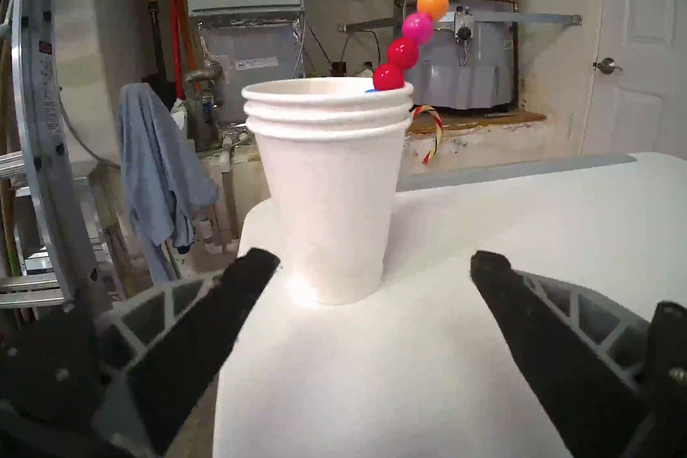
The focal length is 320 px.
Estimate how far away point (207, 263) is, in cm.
113.3
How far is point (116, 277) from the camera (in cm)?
87.5
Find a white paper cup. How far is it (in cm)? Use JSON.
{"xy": [330, 139], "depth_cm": 13.4}
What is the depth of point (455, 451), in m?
0.11
